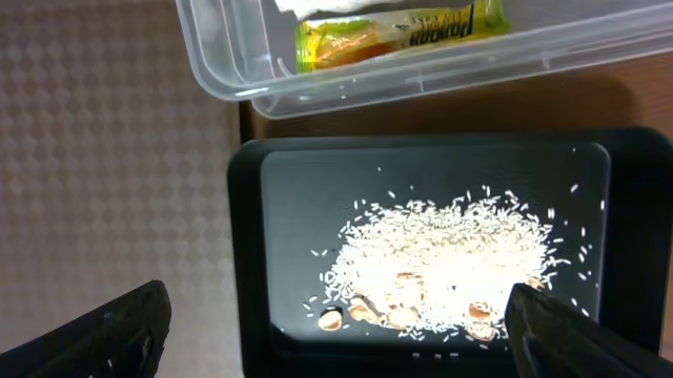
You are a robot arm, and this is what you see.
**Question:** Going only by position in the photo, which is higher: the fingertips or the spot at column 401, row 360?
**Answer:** The fingertips are higher in the photo.

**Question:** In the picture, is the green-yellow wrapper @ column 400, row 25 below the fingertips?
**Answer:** No.

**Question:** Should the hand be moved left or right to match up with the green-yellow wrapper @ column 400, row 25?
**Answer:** In the photo, the green-yellow wrapper @ column 400, row 25 is found to the right of the gripper.

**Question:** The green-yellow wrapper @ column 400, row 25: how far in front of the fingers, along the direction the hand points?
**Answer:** Measured along the approach axis, the fingertips are short of the green-yellow wrapper @ column 400, row 25 by 16.5 centimeters.

